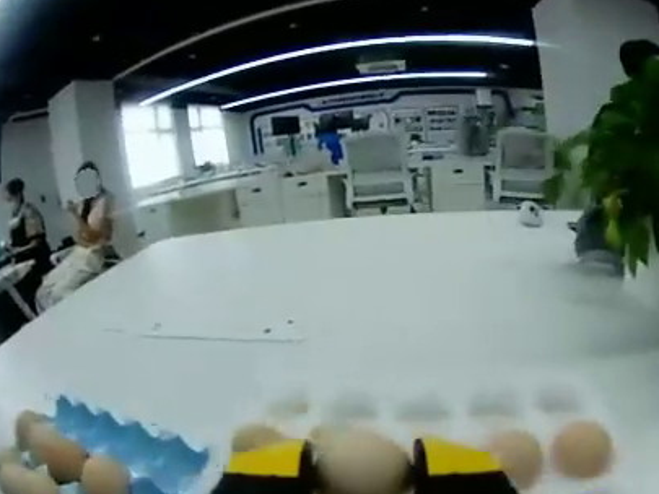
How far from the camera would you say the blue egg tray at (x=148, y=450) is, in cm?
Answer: About 21.6 centimetres.
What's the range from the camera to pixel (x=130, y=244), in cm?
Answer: Depth: 331.5 centimetres.
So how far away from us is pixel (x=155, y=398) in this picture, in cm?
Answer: It's roughly 31.2 centimetres from the lens.
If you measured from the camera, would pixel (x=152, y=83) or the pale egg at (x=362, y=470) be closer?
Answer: The pale egg at (x=362, y=470) is closest.
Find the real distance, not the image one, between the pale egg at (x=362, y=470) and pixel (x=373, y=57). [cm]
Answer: Roughly 657.8 centimetres in a straight line.
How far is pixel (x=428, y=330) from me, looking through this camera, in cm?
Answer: Depth: 37.2 centimetres.
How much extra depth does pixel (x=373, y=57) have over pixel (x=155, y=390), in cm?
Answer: by 523.9 centimetres
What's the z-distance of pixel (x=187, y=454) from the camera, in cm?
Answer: That's 21.0 centimetres.
